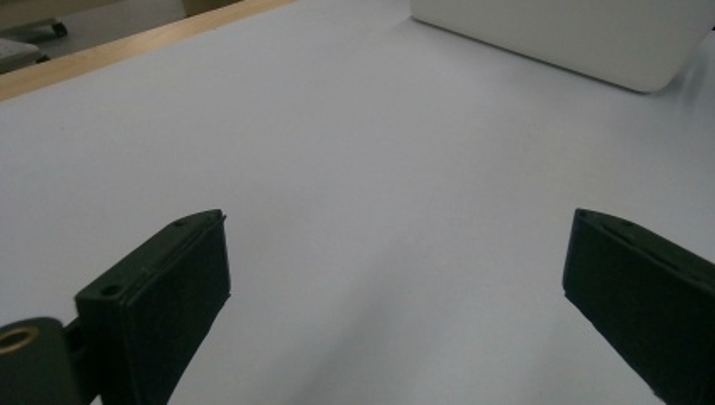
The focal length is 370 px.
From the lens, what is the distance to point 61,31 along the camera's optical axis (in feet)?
5.365

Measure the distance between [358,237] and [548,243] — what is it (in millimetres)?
108

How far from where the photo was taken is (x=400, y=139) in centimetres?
26.9

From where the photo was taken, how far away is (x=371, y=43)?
0.376m

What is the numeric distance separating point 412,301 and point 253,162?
139mm

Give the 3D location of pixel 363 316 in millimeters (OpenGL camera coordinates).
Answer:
(3, -54, -174)

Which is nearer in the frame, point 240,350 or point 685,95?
point 240,350

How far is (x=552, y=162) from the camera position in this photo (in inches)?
10.12

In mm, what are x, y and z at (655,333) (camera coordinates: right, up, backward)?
(58, -25, -71)

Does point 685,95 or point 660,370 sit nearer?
point 660,370

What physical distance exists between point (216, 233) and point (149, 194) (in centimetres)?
16.7

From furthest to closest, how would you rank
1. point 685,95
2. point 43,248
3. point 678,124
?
point 685,95 > point 678,124 > point 43,248

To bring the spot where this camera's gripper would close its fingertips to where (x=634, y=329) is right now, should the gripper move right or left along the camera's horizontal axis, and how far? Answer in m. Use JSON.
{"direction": "right", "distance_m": 0.048}

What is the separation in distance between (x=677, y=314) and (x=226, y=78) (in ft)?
1.093

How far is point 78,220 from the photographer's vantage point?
207 mm

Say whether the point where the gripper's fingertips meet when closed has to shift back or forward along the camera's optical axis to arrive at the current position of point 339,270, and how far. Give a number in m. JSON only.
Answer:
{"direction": "forward", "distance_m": 0.078}

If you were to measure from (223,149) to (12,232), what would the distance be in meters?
0.123

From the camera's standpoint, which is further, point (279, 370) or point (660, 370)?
point (279, 370)

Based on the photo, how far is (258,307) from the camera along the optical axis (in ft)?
0.574

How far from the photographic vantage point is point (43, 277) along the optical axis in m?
0.182

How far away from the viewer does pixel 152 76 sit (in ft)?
1.039

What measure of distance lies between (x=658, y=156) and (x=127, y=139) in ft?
1.260

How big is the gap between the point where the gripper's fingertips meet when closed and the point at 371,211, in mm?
106

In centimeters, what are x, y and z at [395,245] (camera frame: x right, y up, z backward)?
(2.1, -2.4, -20.3)

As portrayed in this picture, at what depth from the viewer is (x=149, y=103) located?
0.289 metres

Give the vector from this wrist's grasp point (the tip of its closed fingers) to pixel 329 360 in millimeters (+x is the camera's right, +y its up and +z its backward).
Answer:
(-22, -61, -46)

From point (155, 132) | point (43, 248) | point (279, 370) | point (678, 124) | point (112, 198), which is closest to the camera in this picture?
point (279, 370)
